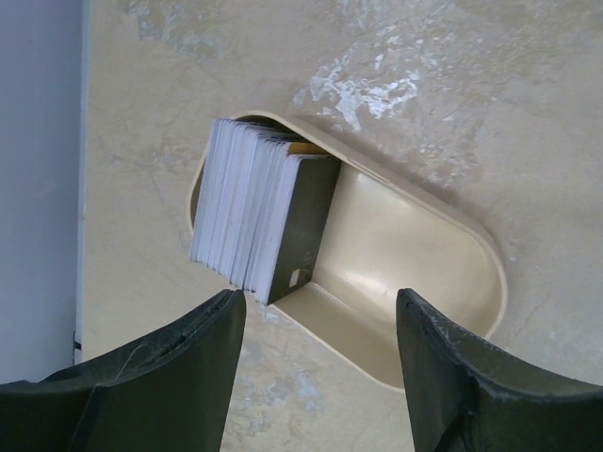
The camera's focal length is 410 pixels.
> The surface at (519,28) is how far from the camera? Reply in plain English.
The surface at (519,28) lies at roughly 20.0cm from the camera.
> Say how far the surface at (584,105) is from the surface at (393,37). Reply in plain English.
The direct distance between the surface at (584,105) and the surface at (393,37) works out to 10.9cm.
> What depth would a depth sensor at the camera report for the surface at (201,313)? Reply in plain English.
The surface at (201,313) has a depth from the camera of 11.6cm.
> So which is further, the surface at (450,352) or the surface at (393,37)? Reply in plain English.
Depth comparison of the surface at (450,352) and the surface at (393,37): the farther is the surface at (393,37).
